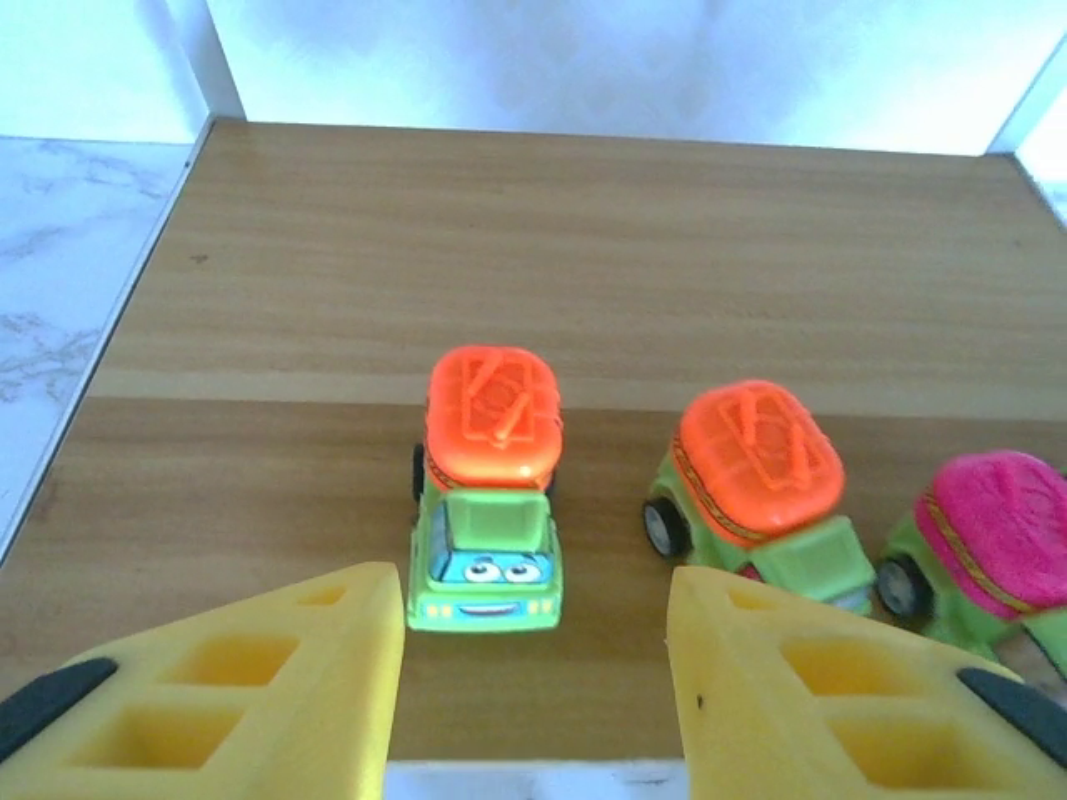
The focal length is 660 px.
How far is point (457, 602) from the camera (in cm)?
11.9
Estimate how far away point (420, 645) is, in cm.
12.8
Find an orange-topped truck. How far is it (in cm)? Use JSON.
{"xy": [487, 500], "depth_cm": 11.5}
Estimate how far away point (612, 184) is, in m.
0.217
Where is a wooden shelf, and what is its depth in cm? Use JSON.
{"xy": [534, 234], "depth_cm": 20.1}
